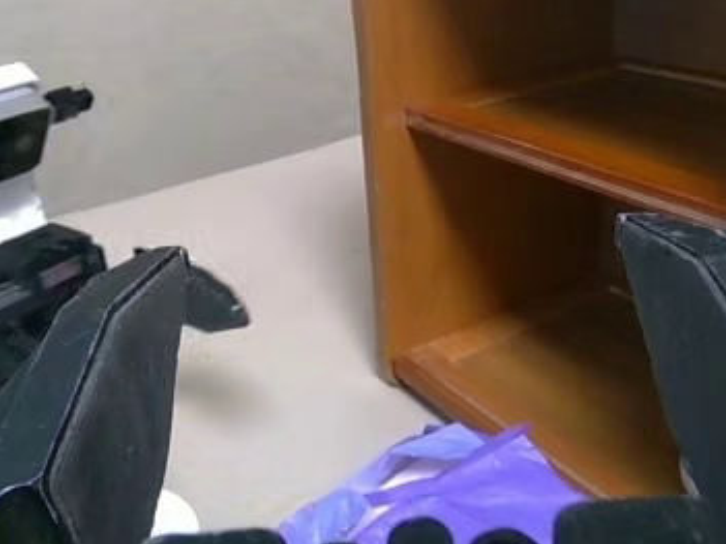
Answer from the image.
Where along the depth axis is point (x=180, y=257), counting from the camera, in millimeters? About 108 mm.
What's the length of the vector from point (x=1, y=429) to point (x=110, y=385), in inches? Roughly 0.5 in in a straight line.
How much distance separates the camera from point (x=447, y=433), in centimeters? 30.3 cm.
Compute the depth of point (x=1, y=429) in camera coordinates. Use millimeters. Estimated at 71 mm.
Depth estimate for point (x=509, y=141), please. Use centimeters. About 36.2 cm from the camera.
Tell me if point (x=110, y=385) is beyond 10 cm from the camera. No.
